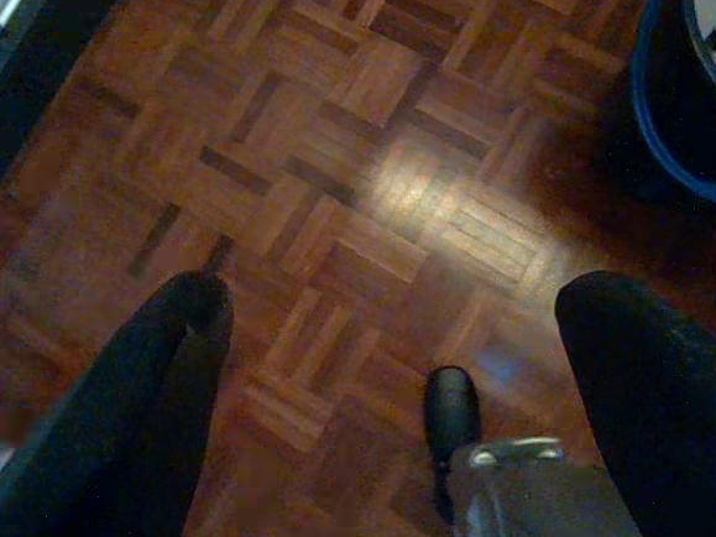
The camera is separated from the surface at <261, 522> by 66.4 centimetres.
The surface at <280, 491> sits 66.6 centimetres from the camera.
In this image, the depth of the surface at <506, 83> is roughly 69.6 centimetres.
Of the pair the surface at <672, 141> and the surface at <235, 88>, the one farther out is the surface at <235, 88>.
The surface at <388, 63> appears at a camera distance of 72.0 centimetres.
